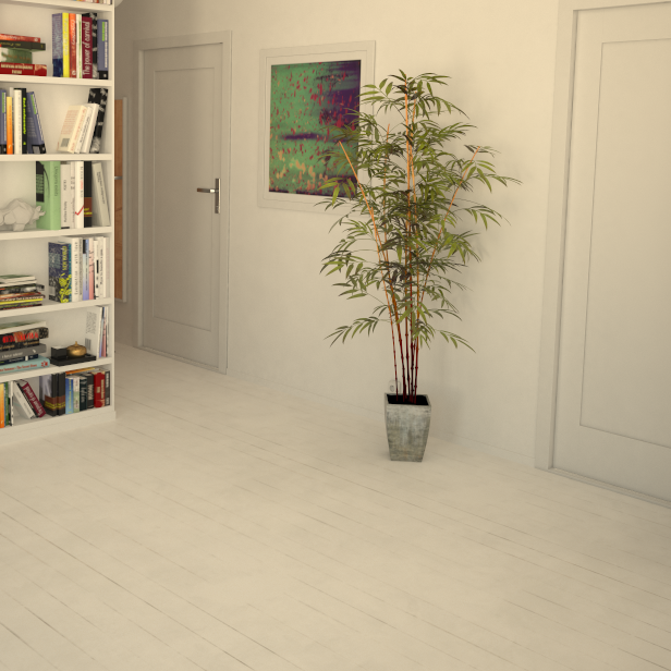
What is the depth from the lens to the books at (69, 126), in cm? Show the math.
Edge pixels: (78, 105), (64, 152)
Actual size parallel to the image plane ≈ 23.8 cm
Size in pixels = √((78 − 64)² + (152 − 105)²) = 49 px
Focal length ≈ 970 px
Distance = focal length × actual size ÷ size in pixels = 970 × 23.8 ÷ 49 = 471.1 cm
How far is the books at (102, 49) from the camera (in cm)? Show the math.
Edge pixels: (102, 19), (102, 79)
Actual size parallel to the image plane ≈ 29.4 cm
Size in pixels = 79 − 19 = 60 px
Distance = focal length × actual size ÷ size in pixels = 970 × 29.4 ÷ 60 = 475.3 cm
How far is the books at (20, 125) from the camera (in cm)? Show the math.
Edge pixels: (18, 88), (20, 154)
Actual size parallel to the image plane ≈ 30.4 cm
Size in pixels = √((20 − 18)² + (154 − 88)²) = 66 px
Distance = focal length × actual size ÷ size in pixels = 970 × 30.4 ÷ 66 = 446.8 cm
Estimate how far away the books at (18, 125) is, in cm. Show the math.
Edge pixels: (17, 88), (17, 154)
Actual size parallel to the image plane ≈ 30.4 cm
Size in pixels = 154 − 88 = 66 px
Distance = focal length × actual size ÷ size in pixels = 970 × 30.4 ÷ 66 = 446.8 cm
